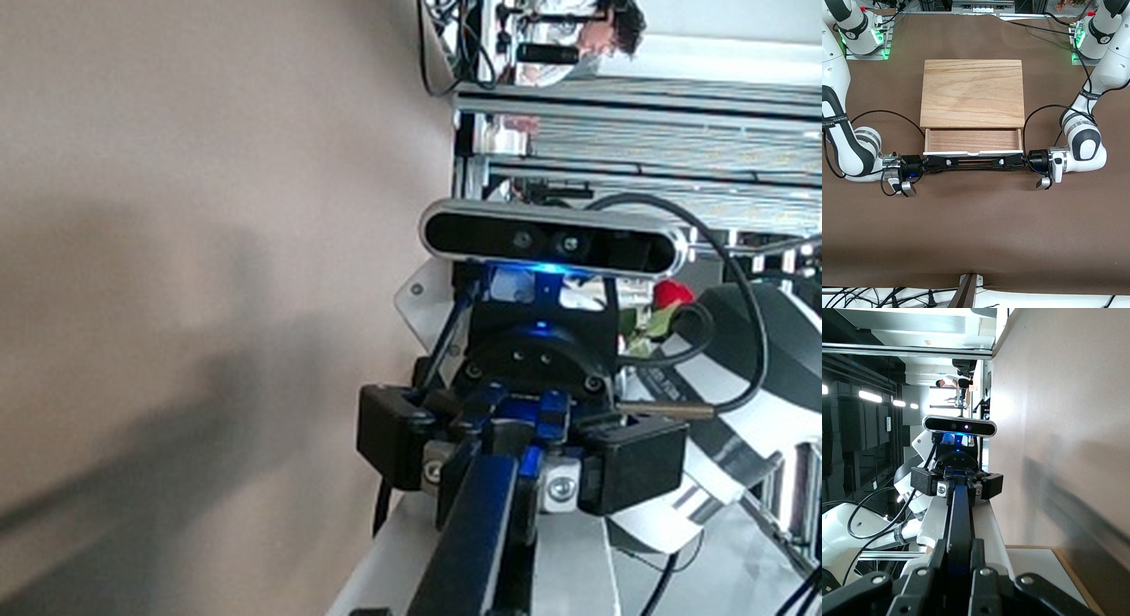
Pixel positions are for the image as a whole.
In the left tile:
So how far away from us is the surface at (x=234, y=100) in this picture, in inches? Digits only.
19.4
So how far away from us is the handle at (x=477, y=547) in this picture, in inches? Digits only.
6.8
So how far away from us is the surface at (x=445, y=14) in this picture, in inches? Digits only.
47.0
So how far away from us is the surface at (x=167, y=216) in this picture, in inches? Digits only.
16.6
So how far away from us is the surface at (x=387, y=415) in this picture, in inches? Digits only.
12.5
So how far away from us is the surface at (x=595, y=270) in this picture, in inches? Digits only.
14.1
